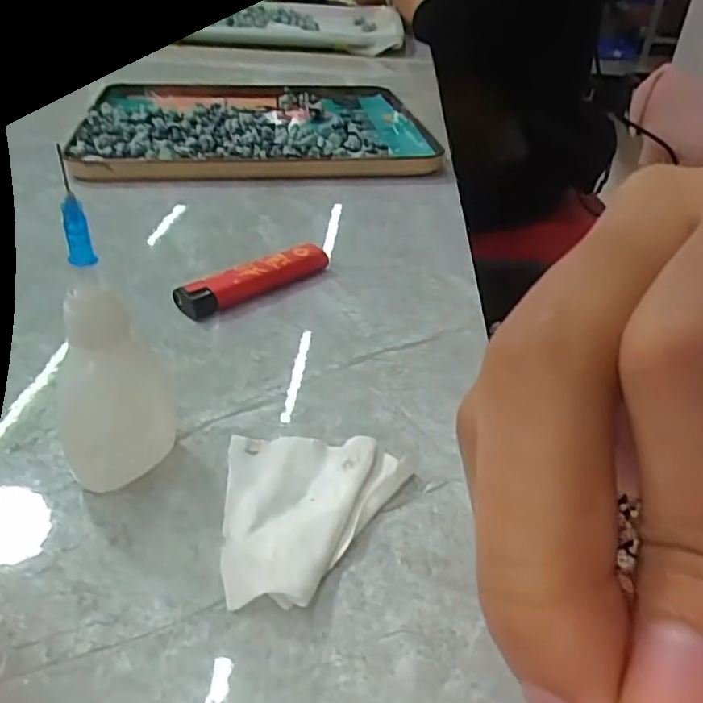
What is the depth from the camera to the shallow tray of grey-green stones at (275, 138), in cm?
48.5
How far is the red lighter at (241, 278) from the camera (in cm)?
29.5
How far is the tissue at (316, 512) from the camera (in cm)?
18.7
